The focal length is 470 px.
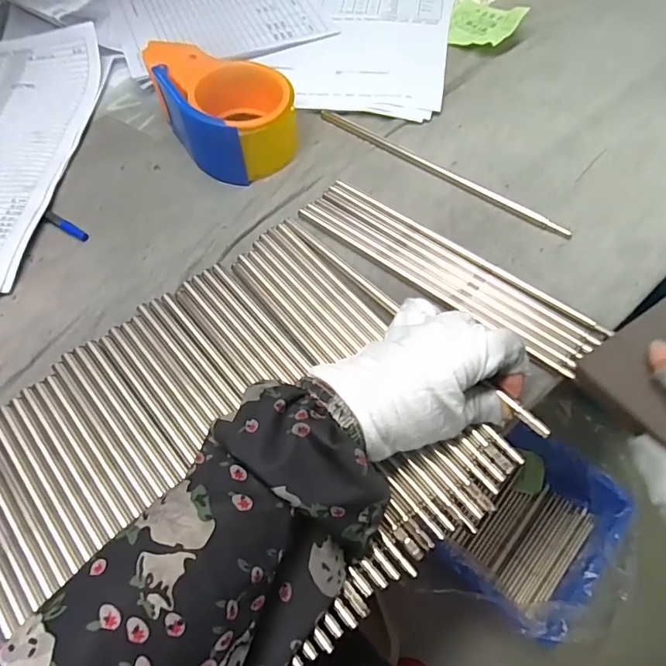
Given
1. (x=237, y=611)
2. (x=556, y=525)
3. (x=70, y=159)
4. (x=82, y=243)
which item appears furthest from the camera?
(x=556, y=525)

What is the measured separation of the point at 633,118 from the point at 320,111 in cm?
27.5

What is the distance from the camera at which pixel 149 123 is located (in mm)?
449

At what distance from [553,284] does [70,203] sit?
1.275ft

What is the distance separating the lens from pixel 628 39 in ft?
1.546

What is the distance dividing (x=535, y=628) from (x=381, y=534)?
672 mm

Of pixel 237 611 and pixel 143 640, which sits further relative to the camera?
pixel 237 611

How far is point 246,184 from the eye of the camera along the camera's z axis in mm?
396

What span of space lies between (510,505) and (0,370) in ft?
3.048

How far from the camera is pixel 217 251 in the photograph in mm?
361

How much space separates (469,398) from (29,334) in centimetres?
30.0

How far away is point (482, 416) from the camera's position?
0.271m

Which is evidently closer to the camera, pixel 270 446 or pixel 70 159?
pixel 270 446

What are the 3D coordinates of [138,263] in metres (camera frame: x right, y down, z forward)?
(-0.147, -0.052, 0.356)

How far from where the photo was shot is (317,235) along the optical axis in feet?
1.197

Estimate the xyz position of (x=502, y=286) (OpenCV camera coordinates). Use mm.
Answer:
(119, -32, 332)

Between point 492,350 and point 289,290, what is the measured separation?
0.151 m

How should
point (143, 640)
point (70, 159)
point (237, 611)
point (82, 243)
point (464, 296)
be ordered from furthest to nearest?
point (70, 159) > point (82, 243) > point (464, 296) > point (237, 611) > point (143, 640)

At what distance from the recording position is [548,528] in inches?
36.86

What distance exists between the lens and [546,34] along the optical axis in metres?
0.481

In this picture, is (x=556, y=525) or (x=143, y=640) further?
(x=556, y=525)

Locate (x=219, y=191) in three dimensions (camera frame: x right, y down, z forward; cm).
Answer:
(-9.5, -11.8, 39.5)

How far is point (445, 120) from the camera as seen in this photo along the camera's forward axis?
422 mm
